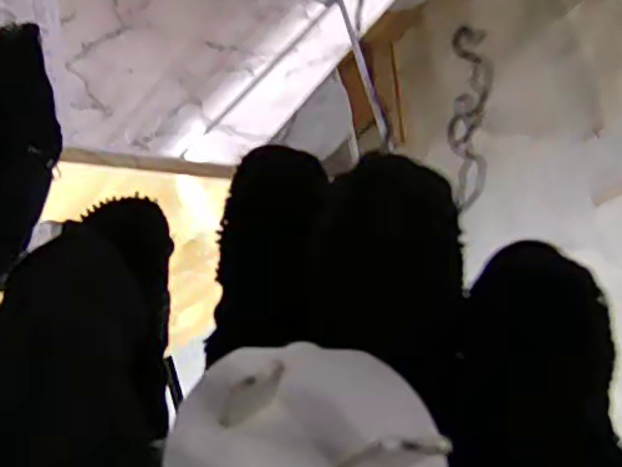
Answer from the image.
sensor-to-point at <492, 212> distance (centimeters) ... 68.3
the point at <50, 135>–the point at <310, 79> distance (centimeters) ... 45.6
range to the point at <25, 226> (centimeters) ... 14.2
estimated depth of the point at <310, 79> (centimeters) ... 58.5
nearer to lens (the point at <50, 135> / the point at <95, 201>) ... point at <50, 135>
